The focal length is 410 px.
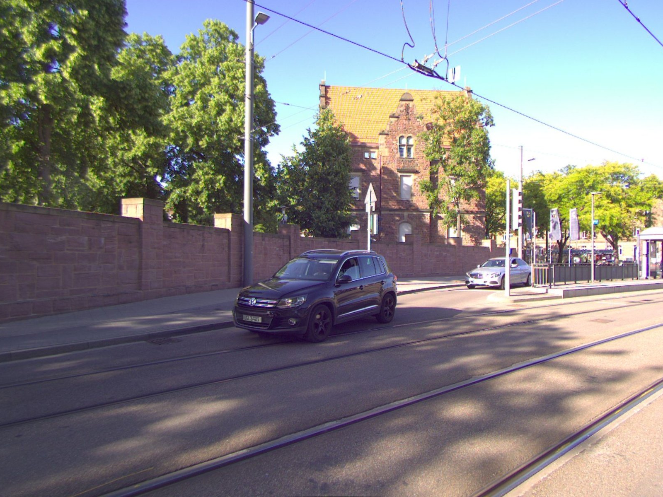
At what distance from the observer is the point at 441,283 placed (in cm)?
2004

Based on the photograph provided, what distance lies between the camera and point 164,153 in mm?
37228

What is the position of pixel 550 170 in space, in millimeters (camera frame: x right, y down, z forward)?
(30427, -10369, 56160)

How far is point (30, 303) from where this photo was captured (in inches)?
337

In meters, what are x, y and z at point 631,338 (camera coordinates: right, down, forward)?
(5.49, 1.57, 7.35)

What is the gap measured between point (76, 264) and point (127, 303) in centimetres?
142

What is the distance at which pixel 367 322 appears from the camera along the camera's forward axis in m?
9.17

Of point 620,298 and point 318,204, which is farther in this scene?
point 318,204

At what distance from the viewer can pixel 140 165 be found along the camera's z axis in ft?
108

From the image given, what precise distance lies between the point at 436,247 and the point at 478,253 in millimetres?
5643

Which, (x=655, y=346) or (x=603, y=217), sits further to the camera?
(x=603, y=217)

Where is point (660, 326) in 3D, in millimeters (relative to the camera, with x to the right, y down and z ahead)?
(7126, 1626, 8702)

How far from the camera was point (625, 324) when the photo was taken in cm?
889

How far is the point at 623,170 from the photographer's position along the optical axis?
47939mm

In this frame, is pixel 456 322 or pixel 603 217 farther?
pixel 603 217

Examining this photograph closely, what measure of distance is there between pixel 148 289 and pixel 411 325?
24.2 feet

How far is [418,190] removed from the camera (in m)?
39.4

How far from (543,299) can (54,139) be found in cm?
2057

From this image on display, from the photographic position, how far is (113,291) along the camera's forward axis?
10.5 metres

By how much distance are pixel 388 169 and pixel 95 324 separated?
36.9 metres

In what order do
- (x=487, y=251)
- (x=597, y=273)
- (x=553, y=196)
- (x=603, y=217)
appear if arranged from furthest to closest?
(x=553, y=196) > (x=603, y=217) > (x=487, y=251) > (x=597, y=273)

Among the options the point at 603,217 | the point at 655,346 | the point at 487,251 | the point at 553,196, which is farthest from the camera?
the point at 553,196

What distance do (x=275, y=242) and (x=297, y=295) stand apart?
443 inches
